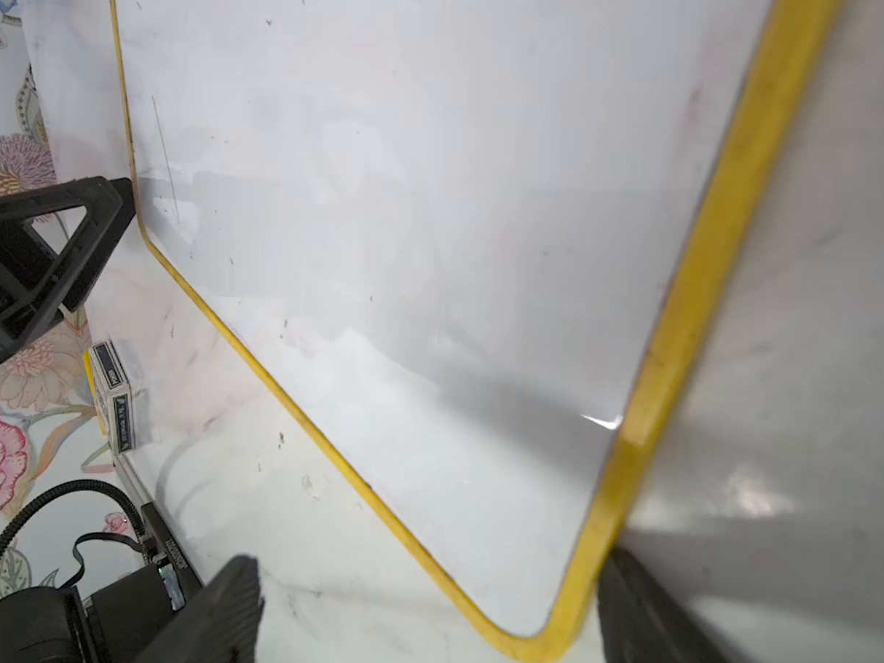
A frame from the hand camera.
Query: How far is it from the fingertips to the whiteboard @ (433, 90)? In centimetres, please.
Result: 9 centimetres
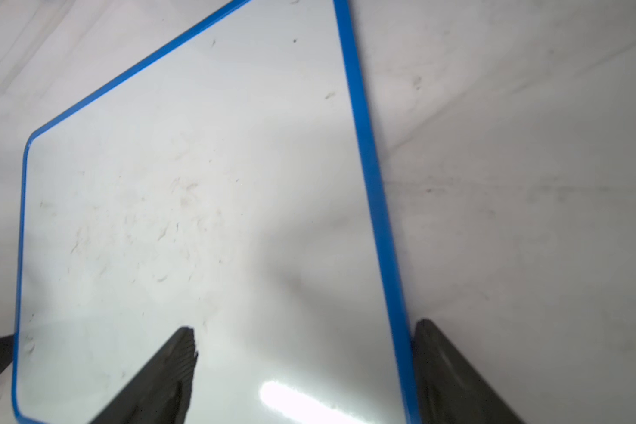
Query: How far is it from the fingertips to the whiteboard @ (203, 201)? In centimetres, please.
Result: 9 centimetres
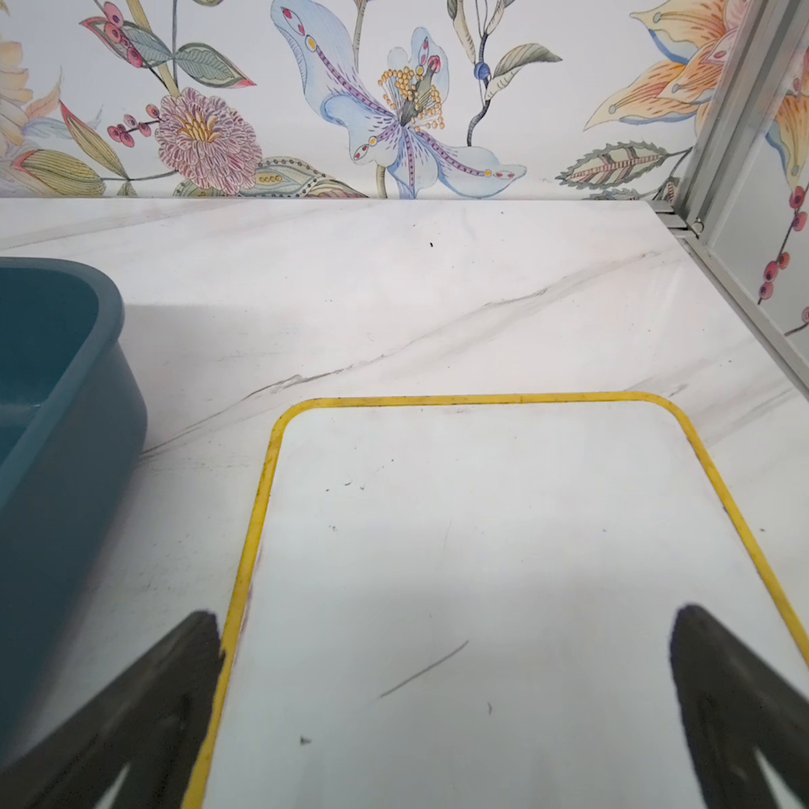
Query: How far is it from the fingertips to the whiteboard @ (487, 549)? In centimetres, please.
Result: 10 centimetres
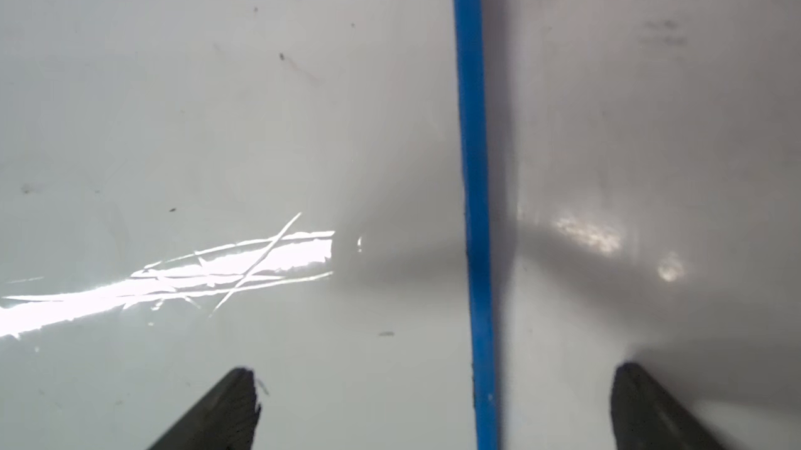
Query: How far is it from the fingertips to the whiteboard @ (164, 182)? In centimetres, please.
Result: 10 centimetres
